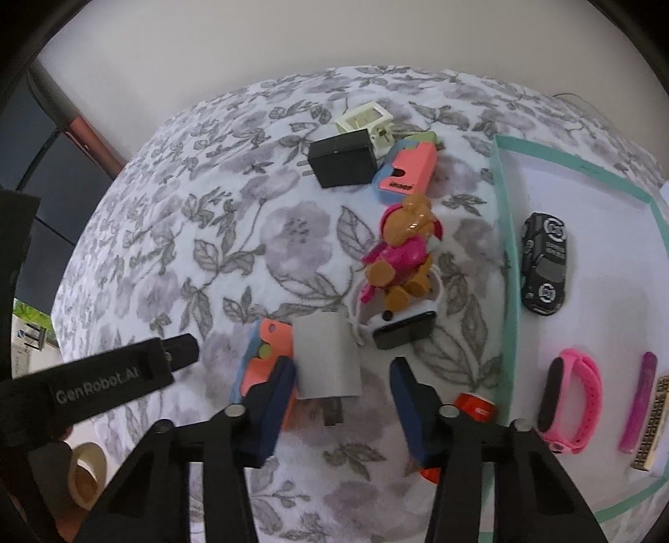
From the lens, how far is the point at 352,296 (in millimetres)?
171

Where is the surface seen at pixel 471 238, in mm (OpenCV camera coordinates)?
(96, -41, 166)

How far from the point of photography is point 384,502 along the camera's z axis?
4.60 inches

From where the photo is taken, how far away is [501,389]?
116 millimetres

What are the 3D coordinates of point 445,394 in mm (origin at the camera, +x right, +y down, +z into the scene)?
(63, 59, 135)

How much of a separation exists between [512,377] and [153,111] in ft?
3.676

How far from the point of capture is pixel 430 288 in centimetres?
12.7

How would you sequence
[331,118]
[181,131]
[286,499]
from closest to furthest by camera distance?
[286,499] < [331,118] < [181,131]

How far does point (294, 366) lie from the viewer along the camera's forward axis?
0.122 metres

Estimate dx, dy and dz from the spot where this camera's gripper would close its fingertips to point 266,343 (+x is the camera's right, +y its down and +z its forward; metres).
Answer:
(-0.046, -0.006, 0.024)

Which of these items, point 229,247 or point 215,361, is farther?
point 229,247

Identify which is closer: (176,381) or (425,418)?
(425,418)

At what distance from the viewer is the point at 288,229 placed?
20.6 cm

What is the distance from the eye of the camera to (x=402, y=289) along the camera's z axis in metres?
0.119

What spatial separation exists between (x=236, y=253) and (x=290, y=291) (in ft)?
0.230

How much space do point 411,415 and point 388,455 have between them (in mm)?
71

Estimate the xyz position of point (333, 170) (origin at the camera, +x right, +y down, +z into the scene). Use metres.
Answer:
(-0.005, -0.102, 0.194)

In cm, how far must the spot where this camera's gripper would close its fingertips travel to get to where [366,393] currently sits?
3.3

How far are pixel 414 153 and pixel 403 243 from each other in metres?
0.112

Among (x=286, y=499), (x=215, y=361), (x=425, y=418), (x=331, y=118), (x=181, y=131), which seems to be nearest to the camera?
(x=425, y=418)

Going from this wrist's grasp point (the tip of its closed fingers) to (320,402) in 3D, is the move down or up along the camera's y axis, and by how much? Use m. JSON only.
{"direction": "down", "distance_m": 0.030}

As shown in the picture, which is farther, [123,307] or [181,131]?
[181,131]

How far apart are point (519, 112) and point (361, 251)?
0.962 feet

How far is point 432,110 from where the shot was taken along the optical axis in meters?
0.228

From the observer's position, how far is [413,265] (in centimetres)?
12.4

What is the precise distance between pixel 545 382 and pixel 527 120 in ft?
0.986

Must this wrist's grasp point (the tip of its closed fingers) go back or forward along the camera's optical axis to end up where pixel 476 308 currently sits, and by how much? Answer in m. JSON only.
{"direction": "forward", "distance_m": 0.019}
